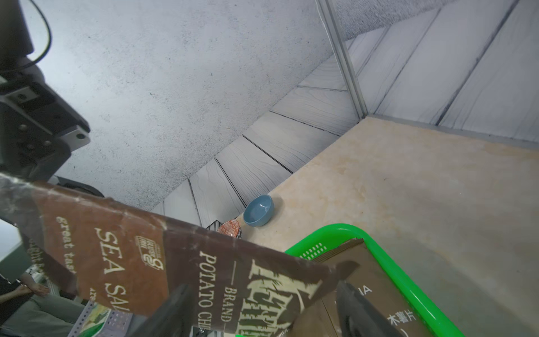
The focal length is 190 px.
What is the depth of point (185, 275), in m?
0.13
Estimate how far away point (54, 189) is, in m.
0.13
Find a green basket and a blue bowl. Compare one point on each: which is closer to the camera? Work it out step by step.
Green basket: pixel (326, 238), depth ~ 34.8 cm
Blue bowl: pixel (251, 212), depth ~ 64.2 cm
Comparison: 34.8 < 64.2
Closer to the camera: green basket
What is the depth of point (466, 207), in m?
0.33
